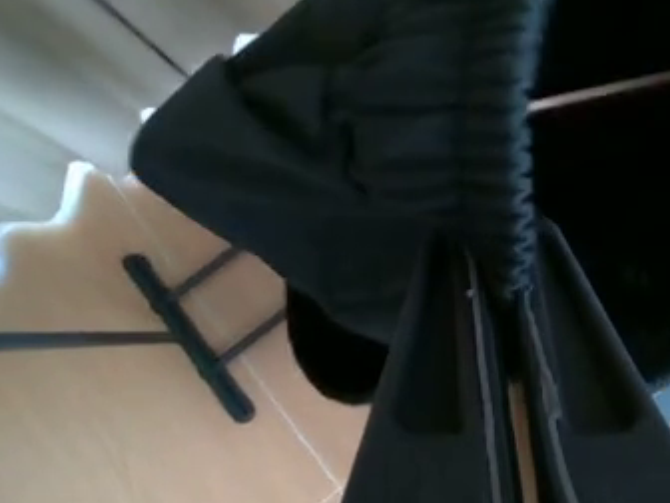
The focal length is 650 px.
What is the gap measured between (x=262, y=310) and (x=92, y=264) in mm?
349

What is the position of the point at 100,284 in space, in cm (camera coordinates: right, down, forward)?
(-44.7, 6.5, 135.6)

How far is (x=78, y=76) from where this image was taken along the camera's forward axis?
1.120m

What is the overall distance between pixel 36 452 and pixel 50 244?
15.75 inches

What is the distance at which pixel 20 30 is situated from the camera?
972 mm

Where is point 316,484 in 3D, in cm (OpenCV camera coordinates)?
(-3.2, 43.8, 123.8)

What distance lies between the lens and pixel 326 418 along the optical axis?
124.9 centimetres

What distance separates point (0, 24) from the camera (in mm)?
939

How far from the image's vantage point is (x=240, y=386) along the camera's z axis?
1287 millimetres

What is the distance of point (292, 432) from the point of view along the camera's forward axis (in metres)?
1.260

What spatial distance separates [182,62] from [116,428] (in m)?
0.693

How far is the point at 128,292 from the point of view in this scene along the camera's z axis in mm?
1343

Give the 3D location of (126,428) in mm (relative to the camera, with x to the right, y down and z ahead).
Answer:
(-389, 338, 1312)

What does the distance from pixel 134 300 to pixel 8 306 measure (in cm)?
25.0

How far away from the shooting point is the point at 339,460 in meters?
1.228

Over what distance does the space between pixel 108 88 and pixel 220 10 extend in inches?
9.23

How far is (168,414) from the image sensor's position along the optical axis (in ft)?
4.268

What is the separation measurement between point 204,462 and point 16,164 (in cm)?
61.8
